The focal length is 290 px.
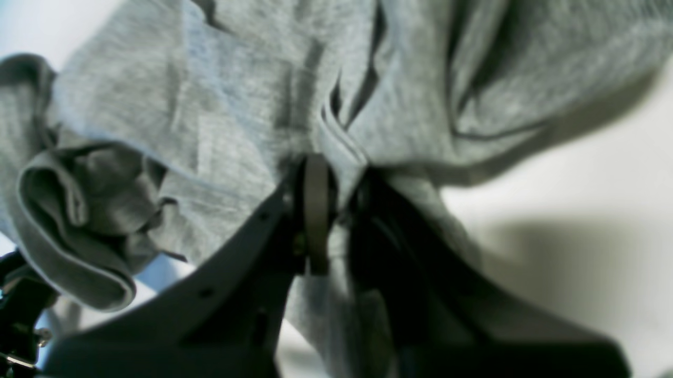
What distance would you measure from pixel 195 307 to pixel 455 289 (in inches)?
2.00

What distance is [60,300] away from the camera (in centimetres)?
29.6

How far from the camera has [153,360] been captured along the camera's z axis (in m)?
0.037

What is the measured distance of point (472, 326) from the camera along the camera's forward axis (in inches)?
1.97

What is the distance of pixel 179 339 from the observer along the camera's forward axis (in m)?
0.046

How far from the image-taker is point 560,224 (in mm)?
100

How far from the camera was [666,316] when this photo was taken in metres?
0.089

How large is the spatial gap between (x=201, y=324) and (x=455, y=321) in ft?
0.147

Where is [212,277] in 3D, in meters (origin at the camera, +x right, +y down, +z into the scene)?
(-0.026, 0.019, 0.062)

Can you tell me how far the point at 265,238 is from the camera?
0.243 feet

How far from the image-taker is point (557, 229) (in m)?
0.101

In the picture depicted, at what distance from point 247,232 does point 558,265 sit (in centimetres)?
10.6

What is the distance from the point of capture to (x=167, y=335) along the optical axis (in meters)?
0.047

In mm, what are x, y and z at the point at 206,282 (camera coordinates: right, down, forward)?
(-27, 20, 61)

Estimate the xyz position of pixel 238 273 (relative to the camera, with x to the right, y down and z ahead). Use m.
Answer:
(-0.021, 0.018, 0.063)
